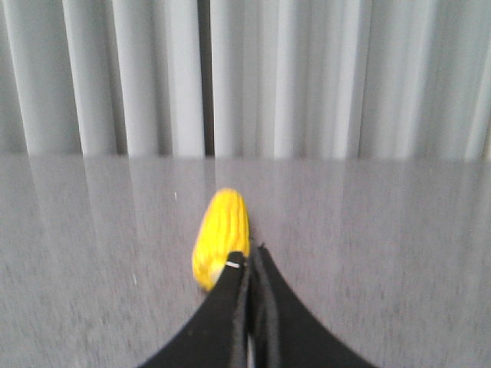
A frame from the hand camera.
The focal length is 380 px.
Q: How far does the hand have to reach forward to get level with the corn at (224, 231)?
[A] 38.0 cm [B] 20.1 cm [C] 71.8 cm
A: B
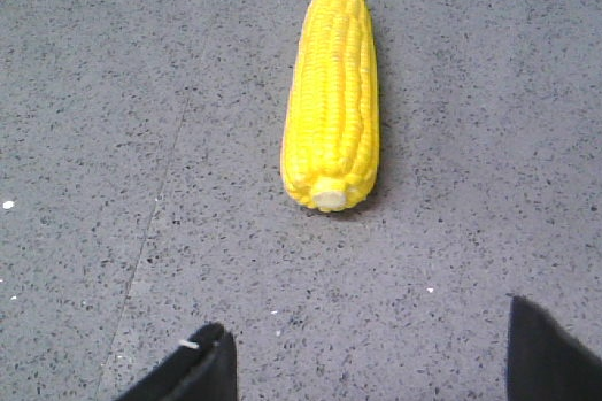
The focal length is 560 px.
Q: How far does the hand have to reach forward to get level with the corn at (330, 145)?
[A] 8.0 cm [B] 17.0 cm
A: B
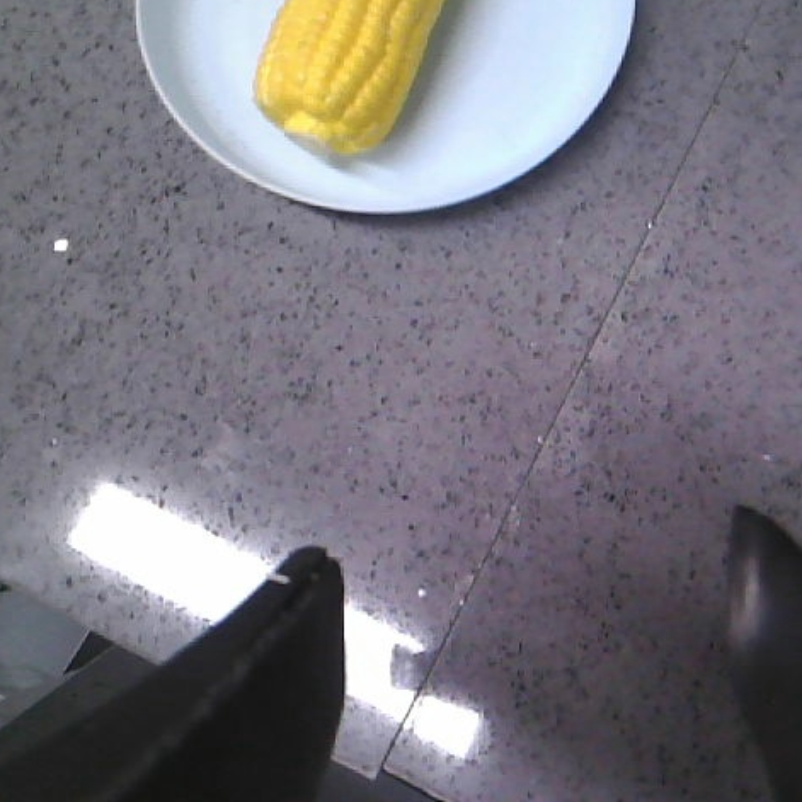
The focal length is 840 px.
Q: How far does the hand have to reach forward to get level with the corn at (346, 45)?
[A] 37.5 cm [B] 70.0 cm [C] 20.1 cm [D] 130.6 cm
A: C
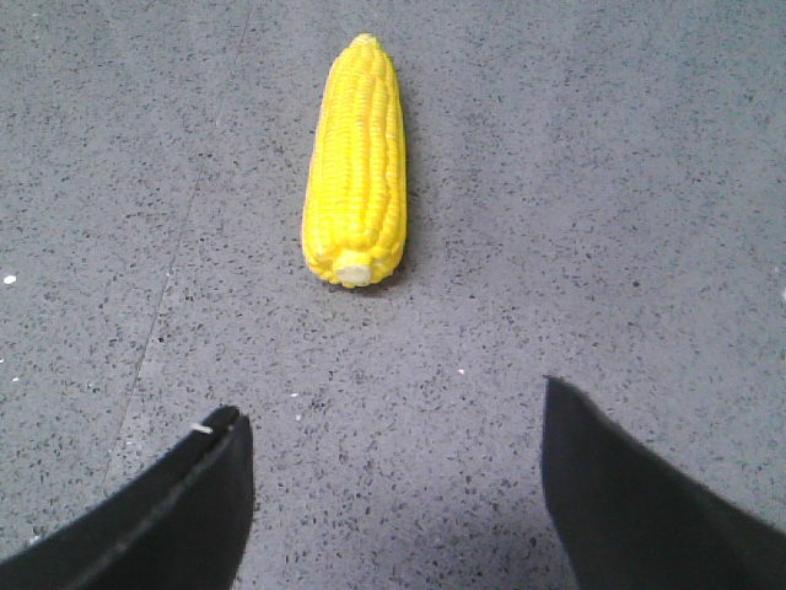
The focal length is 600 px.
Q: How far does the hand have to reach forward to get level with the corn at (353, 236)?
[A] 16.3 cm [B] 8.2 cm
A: A
